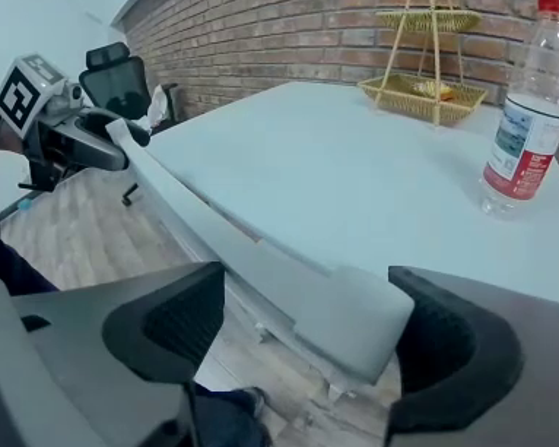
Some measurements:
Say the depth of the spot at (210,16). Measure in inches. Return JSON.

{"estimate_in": 30.3}

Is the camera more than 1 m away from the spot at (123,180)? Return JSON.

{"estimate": true}

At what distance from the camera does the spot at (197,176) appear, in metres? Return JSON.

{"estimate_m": 0.333}

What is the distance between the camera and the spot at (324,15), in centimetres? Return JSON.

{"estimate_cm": 48.6}

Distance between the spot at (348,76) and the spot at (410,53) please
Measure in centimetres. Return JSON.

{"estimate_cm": 22.0}

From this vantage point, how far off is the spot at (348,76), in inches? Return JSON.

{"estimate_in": 23.2}

